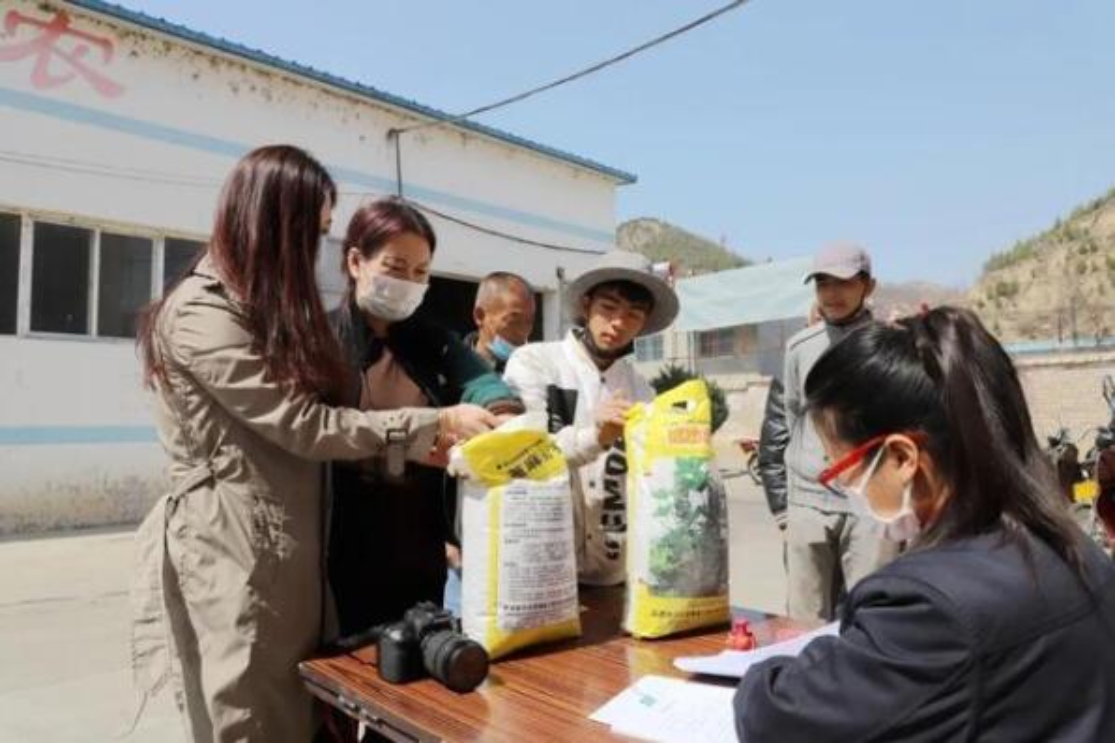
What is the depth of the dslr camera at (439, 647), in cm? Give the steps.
Edges: (376, 658), (490, 659)
Actual size ~ 17.2 cm
Apparent size = sqrt((490 - 376)**2 + (659 - 658)**2) = 114 px
Focal length ~ 840 px
Distance from the camera = focal length * actual size / apparent size = 840 * 17.2 / 114 = 126.7 cm
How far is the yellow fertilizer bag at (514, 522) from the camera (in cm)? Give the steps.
Edges: (507, 422), (523, 649)
Actual size ~ 36.2 cm
Apparent size = sqrt((523 - 507)**2 + (649 - 422)**2) = 228 px
Distance from the camera = focal length * actual size / apparent size = 840 * 36.2 / 228 = 133.4 cm
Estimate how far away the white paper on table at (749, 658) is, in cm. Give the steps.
Edges: (675, 667), (839, 629)
Actual size ~ 25.8 cm
Apparent size = sqrt((839 - 675)**2 + (667 - 629)**2) = 168 px
Distance from the camera = focal length * actual size / apparent size = 840 * 25.8 / 168 = 129.0 cm
